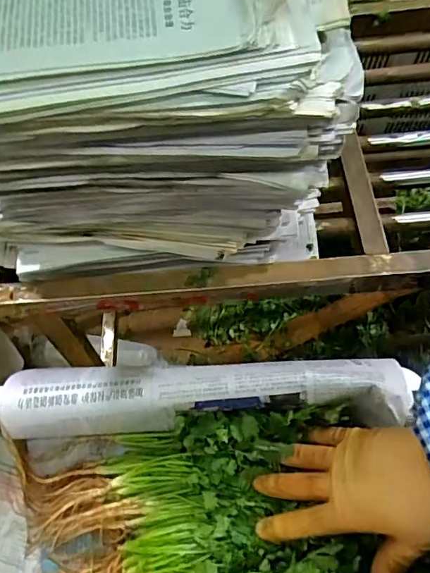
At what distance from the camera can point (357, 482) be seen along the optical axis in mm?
376

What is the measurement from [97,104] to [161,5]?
8.3 cm

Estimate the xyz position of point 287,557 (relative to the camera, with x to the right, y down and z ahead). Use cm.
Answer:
(5.9, 22.6, 39.9)

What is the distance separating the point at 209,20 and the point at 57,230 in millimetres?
242

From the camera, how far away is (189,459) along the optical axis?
460 mm

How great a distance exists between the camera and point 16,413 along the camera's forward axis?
0.45 meters

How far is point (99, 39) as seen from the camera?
29.3 cm

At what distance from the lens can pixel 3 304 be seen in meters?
0.49

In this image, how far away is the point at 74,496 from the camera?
486 mm

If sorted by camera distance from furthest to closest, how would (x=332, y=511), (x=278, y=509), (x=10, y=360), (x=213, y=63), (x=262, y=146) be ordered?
(x=10, y=360)
(x=278, y=509)
(x=332, y=511)
(x=262, y=146)
(x=213, y=63)

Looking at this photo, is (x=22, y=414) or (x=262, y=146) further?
(x=22, y=414)

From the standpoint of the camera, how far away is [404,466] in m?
0.36

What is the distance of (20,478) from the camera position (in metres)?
0.47

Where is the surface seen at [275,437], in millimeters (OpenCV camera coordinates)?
(57, 146, 461)

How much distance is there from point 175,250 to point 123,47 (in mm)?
197

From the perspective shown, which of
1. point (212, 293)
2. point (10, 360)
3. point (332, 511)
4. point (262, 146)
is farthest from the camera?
point (10, 360)

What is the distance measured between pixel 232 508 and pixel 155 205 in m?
0.29

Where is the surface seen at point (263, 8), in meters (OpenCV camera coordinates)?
(0.029, -0.170, 0.293)

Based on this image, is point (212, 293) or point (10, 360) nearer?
point (212, 293)

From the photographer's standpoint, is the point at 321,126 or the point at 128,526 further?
the point at 128,526

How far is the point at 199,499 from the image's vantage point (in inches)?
18.01

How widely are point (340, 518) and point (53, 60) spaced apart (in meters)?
0.38

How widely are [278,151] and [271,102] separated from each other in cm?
3.7
